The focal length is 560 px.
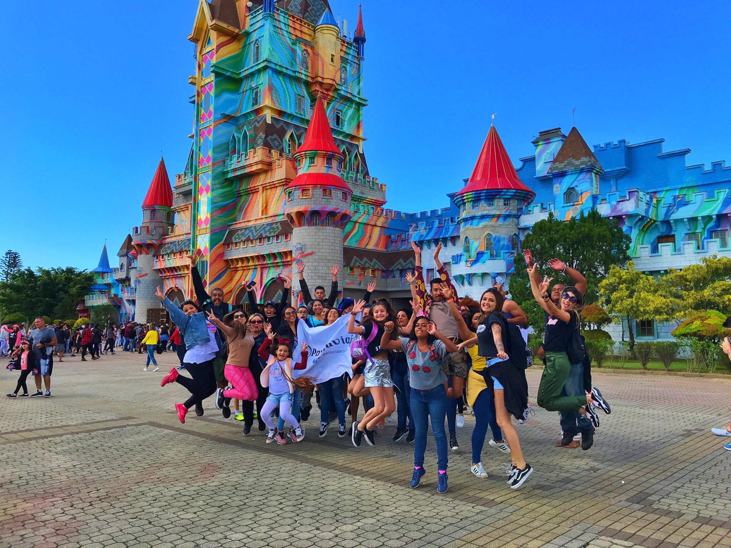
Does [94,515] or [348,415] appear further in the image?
[348,415]

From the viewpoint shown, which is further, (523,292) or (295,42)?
(295,42)

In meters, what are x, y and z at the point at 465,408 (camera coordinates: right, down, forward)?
(1.94, 2.61, 10.82)

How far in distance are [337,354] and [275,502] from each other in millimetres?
3332

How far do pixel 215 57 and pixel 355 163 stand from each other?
13602 millimetres

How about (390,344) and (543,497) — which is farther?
(390,344)

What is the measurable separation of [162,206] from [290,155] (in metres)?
16.5

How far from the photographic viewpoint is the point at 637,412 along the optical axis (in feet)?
34.0

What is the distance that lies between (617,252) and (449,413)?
23.9 meters

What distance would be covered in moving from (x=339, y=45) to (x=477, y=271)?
84.4 ft

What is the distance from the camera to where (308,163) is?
120 feet

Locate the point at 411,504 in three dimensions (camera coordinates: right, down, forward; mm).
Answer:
(418, 2092, 5074)

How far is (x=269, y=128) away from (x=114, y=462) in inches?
1496

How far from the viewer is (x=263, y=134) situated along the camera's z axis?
41469 millimetres

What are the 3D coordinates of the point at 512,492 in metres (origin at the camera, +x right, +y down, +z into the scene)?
(1.43, 2.13, 5.46)

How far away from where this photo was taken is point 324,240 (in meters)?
35.6

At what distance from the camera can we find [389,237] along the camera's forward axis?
1745 inches

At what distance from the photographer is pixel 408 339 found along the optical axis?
630 cm

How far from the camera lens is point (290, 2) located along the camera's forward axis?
48.2 metres

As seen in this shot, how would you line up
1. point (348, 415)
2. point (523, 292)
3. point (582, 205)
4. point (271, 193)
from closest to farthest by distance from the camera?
1. point (348, 415)
2. point (523, 292)
3. point (582, 205)
4. point (271, 193)

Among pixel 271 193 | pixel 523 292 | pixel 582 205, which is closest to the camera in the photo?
pixel 523 292

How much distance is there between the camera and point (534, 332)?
27906 millimetres

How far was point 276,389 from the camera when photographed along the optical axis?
25.2 feet
